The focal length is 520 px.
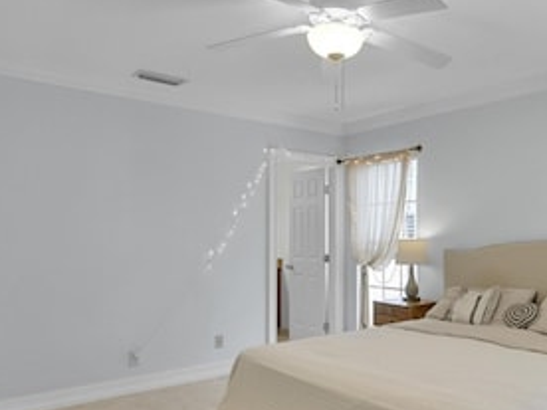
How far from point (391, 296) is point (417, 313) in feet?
2.69

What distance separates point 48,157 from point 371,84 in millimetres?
2492

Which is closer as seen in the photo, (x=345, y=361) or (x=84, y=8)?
(x=345, y=361)

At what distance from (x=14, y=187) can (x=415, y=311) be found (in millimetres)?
3170

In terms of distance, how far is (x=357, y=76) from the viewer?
4072 millimetres

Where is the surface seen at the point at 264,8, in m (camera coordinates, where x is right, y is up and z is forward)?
(0.00, 1.05, 2.98)

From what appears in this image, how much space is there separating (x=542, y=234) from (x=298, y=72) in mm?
2248

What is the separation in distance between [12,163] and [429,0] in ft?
10.8

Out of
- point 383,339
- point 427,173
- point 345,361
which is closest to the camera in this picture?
point 345,361

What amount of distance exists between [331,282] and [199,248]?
149 cm

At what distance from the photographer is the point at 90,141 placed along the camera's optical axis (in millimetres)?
4533

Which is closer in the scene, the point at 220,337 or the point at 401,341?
the point at 401,341

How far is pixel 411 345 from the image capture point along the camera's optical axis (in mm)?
3003

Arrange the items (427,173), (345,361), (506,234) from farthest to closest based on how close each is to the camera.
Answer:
(427,173) → (506,234) → (345,361)

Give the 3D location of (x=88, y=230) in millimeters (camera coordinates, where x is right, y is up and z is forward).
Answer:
(-1340, -223, 4496)

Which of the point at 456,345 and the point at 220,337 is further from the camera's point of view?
the point at 220,337

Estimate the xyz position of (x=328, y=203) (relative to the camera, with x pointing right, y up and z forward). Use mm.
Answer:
(641, 11, 5663)

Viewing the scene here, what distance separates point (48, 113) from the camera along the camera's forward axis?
4.41 metres

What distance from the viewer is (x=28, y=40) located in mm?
3852

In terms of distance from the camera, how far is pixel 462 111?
4.36 metres

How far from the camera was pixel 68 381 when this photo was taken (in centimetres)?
434

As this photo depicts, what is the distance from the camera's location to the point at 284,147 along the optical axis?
5.39m

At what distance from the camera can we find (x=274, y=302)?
5.29 meters
